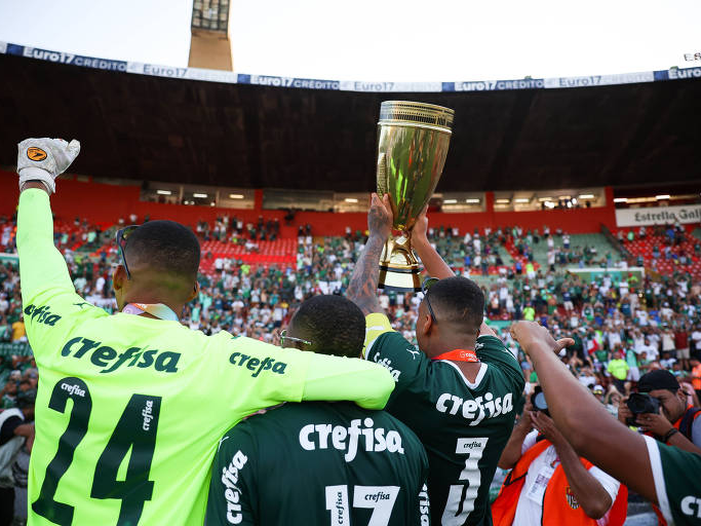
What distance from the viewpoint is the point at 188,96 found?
68.0ft

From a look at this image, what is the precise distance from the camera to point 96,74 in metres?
19.8

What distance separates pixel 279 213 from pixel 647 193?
18600 mm

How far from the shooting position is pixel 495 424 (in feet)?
6.45

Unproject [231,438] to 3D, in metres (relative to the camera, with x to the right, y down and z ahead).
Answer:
(-0.31, 0.45, 1.31)

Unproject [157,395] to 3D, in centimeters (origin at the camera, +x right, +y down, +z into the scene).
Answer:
(-49, 34, 131)

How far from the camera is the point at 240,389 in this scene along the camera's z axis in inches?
51.9

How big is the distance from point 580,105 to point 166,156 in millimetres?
18316

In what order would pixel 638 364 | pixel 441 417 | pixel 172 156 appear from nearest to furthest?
pixel 441 417 < pixel 638 364 < pixel 172 156

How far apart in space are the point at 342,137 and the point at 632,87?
1161 centimetres

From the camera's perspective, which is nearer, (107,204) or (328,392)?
(328,392)

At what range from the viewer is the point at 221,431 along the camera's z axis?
1.33m

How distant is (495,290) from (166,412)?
63.6 ft

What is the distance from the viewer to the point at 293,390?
51.7 inches

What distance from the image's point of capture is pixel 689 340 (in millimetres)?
14498

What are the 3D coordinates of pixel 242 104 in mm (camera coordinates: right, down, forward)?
(-4498, -6620, 21298)

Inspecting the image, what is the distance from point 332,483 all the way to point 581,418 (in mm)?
645

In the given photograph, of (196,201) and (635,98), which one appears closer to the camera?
(635,98)

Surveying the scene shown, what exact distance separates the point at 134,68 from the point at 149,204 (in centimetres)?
782

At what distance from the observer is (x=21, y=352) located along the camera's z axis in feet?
37.1

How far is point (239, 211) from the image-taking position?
26670 mm

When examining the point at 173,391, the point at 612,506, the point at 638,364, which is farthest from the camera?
the point at 638,364

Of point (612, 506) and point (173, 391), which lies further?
point (612, 506)
